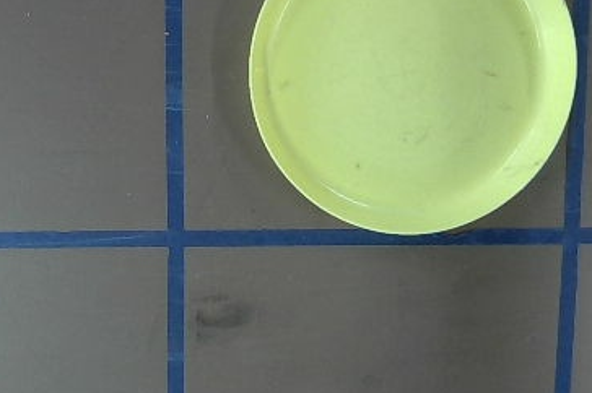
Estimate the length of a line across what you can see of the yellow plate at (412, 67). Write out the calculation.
Real span ≈ 18.5 cm
Opposite edges: (249, 67), (574, 67)
Apparent span = 574 - 249 = 325 px
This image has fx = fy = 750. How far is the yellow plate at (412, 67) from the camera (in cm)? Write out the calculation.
Distance from the camera = focal length × real span / apparent span = 750 × 18.5 / 325 = 42.7 cm
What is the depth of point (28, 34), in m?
0.434
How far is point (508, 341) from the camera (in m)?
0.460
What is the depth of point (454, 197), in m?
0.443
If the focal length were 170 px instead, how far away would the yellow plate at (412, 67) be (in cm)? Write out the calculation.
Distance from the camera = focal length × real span / apparent span = 170 × 18.5 / 325 = 9.7 cm
